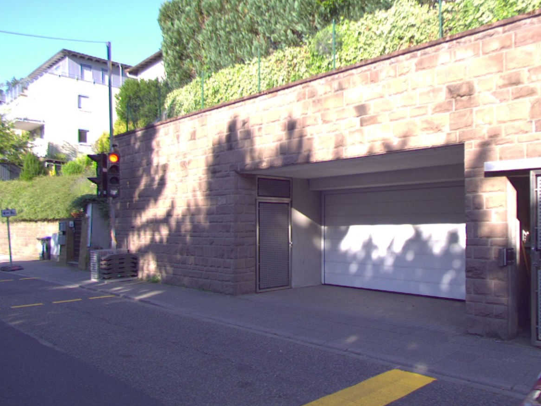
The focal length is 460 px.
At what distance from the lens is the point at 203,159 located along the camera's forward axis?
34.0 feet

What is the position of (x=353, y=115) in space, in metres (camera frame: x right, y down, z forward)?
(1.32, -1.34, 7.23)

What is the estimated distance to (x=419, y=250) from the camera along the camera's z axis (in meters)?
8.92

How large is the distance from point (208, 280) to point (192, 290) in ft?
1.42

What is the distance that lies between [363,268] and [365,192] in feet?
5.33

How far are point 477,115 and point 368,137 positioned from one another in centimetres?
176

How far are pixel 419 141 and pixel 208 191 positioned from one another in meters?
5.22

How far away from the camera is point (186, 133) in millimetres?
10881

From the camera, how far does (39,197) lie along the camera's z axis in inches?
805

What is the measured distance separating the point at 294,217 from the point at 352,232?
4.53ft

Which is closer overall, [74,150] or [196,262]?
[196,262]

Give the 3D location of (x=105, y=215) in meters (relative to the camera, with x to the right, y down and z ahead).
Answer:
(-5.21, 0.42, 15.59)

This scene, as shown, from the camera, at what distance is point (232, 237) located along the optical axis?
9531mm

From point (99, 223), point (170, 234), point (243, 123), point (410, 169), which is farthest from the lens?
point (99, 223)

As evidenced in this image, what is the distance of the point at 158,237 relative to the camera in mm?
11763

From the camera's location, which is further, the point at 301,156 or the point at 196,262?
the point at 196,262

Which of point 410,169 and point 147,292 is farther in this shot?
point 147,292

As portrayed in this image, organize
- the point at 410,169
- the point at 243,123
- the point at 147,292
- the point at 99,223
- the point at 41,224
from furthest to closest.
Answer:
the point at 41,224 → the point at 99,223 → the point at 147,292 → the point at 243,123 → the point at 410,169

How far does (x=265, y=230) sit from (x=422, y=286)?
3.51 metres

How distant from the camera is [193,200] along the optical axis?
10659 millimetres

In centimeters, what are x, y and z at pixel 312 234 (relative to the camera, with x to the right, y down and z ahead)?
(100, 72, 1086)

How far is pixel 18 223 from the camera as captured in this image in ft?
75.7

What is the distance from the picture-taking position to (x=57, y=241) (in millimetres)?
16884
